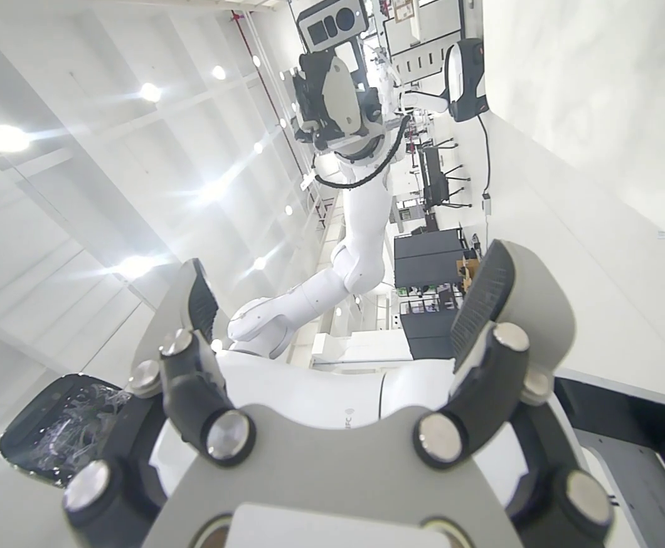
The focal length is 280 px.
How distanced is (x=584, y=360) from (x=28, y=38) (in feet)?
21.412

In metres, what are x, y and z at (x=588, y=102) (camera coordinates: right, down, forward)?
(0.242, -0.163, 0.239)

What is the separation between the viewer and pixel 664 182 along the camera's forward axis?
0.185m

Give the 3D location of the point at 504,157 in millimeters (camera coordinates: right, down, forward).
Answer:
(1638, -1117, 2479)

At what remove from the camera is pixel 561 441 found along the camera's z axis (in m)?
0.067

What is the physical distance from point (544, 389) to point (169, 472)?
18.46 inches

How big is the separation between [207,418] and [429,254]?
4.943m

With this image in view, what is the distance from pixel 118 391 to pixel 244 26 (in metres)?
7.979

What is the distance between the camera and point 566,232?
5.645ft

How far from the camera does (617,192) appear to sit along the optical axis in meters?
0.232

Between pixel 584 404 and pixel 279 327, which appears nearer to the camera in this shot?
pixel 584 404

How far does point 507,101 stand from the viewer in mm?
414

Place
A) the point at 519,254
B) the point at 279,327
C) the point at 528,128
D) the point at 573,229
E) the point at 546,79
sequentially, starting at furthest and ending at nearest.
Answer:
the point at 573,229 > the point at 279,327 > the point at 528,128 > the point at 546,79 > the point at 519,254

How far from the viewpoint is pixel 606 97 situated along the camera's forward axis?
0.705ft

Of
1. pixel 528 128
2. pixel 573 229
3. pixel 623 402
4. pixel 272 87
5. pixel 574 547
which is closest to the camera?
pixel 574 547

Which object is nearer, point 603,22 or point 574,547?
point 574,547

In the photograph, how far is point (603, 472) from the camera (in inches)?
18.59

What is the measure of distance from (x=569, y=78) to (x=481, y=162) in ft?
11.781

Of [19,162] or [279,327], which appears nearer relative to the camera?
[279,327]

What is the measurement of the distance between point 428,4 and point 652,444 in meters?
3.865

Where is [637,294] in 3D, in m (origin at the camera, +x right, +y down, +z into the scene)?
(1.369, 0.080, 1.247)

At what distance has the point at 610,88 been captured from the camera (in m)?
0.209

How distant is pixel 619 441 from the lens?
487 mm
